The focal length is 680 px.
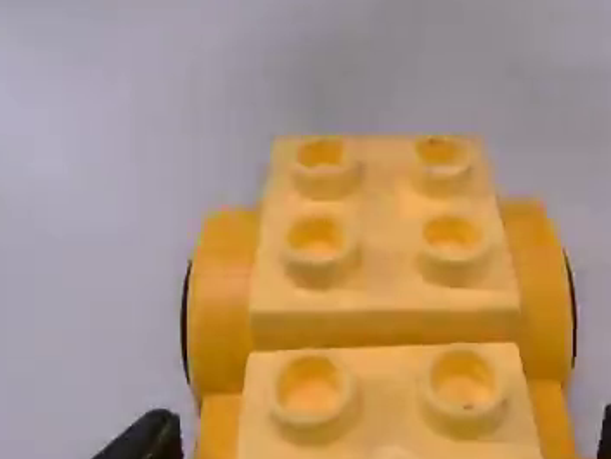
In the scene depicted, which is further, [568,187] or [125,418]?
[568,187]

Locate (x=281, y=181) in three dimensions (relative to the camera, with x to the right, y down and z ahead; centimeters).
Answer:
(-0.3, -0.7, 9.9)

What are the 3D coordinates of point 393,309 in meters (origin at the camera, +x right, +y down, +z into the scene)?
(0.011, 0.010, 0.083)

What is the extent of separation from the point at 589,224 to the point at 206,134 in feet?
0.33

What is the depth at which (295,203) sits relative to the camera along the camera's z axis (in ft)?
0.32

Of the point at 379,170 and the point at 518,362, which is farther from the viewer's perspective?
the point at 379,170

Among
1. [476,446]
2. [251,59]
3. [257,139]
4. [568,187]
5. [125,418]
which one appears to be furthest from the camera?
[251,59]

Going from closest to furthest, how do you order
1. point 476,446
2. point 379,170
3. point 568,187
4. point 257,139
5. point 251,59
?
point 476,446
point 379,170
point 568,187
point 257,139
point 251,59

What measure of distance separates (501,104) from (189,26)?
0.352 feet

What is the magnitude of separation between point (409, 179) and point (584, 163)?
7.9cm

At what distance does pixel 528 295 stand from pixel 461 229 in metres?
0.01

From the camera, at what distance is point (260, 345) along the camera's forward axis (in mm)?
86

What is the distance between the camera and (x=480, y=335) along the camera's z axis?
0.08 m

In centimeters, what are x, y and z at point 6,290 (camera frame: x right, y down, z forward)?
(-6.2, 1.3, 15.2)

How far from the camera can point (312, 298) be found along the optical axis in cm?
8.5

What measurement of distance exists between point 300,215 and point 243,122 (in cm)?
9.7

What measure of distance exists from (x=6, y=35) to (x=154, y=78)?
0.07 metres

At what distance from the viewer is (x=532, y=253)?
0.319 feet

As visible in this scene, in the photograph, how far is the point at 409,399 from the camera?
3.05 inches

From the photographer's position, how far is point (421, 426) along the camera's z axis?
0.245ft

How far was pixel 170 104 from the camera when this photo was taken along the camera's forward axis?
194 millimetres

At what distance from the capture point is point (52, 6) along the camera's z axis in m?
0.25

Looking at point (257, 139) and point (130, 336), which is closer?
point (130, 336)
